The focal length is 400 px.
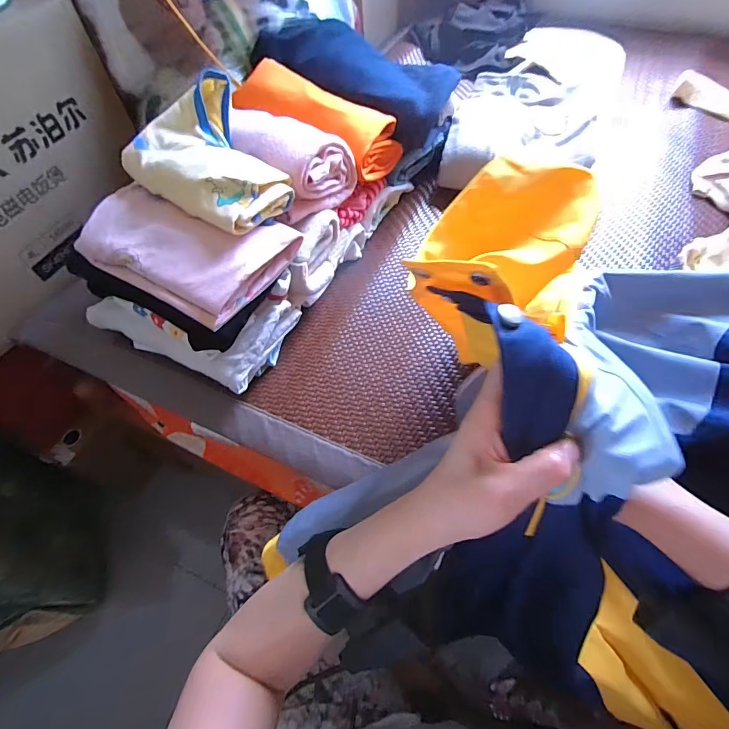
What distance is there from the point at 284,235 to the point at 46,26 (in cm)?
41.6

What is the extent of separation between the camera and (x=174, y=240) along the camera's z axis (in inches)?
15.42

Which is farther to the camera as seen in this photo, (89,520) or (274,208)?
(89,520)

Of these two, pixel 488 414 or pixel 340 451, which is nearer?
pixel 488 414

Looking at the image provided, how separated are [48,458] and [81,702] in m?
1.001

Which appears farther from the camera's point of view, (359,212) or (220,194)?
(359,212)

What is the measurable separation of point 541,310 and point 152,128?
18.04 inches

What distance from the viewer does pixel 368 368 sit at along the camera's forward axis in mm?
491

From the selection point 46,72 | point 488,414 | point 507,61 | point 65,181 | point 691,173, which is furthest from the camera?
point 507,61

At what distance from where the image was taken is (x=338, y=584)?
0.276m

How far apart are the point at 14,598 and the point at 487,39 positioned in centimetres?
154.4

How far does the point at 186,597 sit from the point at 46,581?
589 mm

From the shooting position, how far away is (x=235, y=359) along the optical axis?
1.421 feet

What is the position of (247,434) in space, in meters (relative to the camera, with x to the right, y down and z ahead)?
(-0.132, 0.079, 0.453)

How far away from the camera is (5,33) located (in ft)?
1.492

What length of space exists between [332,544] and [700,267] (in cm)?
61.9

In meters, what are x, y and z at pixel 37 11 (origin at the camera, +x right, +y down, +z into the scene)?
(-0.388, -0.418, 0.477)

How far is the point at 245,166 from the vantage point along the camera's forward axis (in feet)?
1.333

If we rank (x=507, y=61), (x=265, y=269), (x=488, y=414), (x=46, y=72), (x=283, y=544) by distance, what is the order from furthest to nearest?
1. (x=507, y=61)
2. (x=46, y=72)
3. (x=265, y=269)
4. (x=283, y=544)
5. (x=488, y=414)

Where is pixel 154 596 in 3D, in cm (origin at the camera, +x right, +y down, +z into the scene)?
(-65.5, 72.5, 125.7)

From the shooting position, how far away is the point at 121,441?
84.3 cm

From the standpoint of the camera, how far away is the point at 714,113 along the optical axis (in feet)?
2.512

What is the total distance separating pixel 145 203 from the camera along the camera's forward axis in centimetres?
41.0
